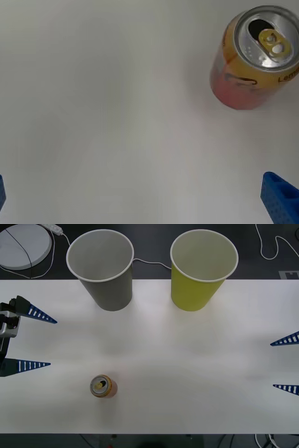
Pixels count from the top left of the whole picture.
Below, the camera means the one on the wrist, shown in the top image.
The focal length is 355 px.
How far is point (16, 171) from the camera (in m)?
0.38
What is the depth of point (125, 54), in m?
0.40
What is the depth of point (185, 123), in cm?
37.3
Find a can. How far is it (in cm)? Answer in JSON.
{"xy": [258, 60], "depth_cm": 26.4}
